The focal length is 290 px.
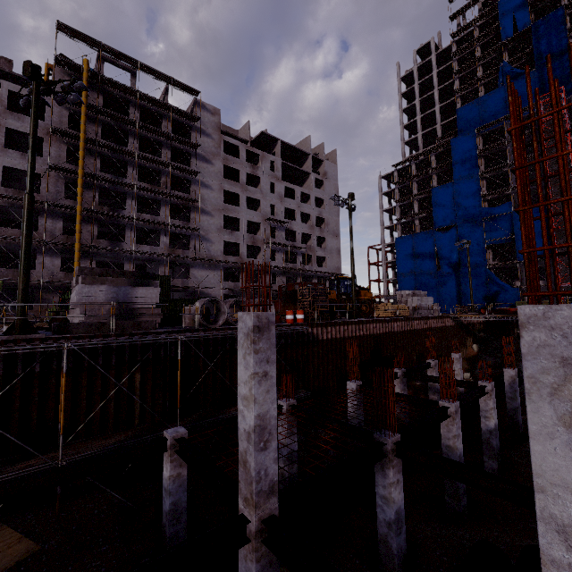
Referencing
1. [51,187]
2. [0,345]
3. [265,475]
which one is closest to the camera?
[265,475]

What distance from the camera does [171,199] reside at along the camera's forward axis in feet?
126

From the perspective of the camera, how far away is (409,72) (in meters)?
66.4

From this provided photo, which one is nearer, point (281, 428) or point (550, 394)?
point (550, 394)

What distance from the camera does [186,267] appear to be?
4166 centimetres

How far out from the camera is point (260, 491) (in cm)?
575

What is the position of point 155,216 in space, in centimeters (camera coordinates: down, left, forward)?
(-898, 1685, 3706)

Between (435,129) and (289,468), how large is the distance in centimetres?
7230

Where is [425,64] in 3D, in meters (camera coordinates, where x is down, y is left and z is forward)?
(-49.74, -31.45, 64.31)

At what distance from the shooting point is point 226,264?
141ft

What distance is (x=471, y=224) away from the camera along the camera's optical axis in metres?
49.7

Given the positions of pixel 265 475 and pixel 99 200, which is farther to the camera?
pixel 99 200

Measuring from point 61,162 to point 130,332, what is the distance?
29222mm

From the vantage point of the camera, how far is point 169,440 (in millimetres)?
9430

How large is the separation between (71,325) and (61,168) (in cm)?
2659

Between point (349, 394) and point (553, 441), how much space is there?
1460cm

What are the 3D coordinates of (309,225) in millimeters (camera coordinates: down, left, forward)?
(-11681, -4586, 55375)

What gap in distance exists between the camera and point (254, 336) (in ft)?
19.6

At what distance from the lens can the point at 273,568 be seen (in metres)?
5.80

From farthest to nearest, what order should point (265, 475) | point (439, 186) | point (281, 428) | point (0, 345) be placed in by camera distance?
point (439, 186), point (281, 428), point (0, 345), point (265, 475)

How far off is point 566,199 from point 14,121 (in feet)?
141

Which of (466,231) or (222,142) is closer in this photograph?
(222,142)

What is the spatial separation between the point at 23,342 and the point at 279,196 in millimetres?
45232
